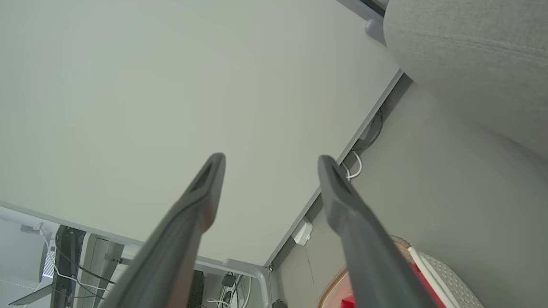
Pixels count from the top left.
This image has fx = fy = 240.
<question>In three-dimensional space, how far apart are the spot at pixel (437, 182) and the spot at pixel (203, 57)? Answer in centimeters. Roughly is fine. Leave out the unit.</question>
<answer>63</answer>
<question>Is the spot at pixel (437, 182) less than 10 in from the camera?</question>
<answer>no</answer>
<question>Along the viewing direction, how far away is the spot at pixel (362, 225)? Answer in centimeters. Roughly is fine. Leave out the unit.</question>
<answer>7</answer>
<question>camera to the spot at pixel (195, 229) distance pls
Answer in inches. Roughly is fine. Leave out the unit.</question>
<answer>3</answer>
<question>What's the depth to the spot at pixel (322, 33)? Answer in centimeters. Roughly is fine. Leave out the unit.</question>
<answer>59</answer>
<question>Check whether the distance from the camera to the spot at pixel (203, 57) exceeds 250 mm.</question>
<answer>yes</answer>
